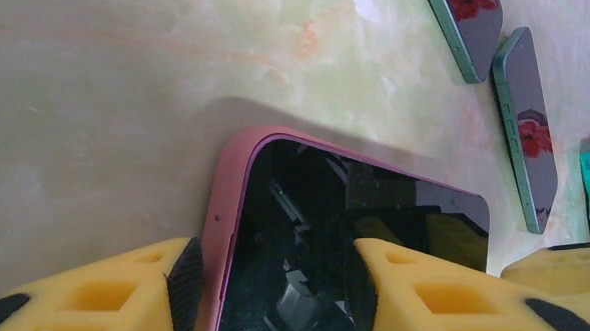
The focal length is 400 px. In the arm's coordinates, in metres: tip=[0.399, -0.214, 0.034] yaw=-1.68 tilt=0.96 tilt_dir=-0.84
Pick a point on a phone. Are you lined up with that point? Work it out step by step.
Phone: at (515, 69)
Going straight down, the gripper lands at: (253, 228)
Offset right in the picture: about 0.225 m
Offset up in the picture: about 0.083 m
Picture right, in the arm's axes = (cos(yaw), sin(yaw)) = (cos(-1.68), sin(-1.68)) = (-0.109, -0.994)
Picture up, in the arm's axes = (-sin(yaw), cos(yaw)) = (0.994, -0.109)
Move = offset right * picture right + offset up * picture up = 0.225 * (-0.109, -0.994) + 0.083 * (0.994, -0.109) = (0.058, -0.233) m
New position = tip + move = (0.399, -0.214) + (0.058, -0.233) = (0.457, -0.447) m
Distance to move = sqrt(0.058^2 + (-0.233)^2) = 0.240 m
Lined up (within 0.02 m)? 0.240 >= 0.02, so no
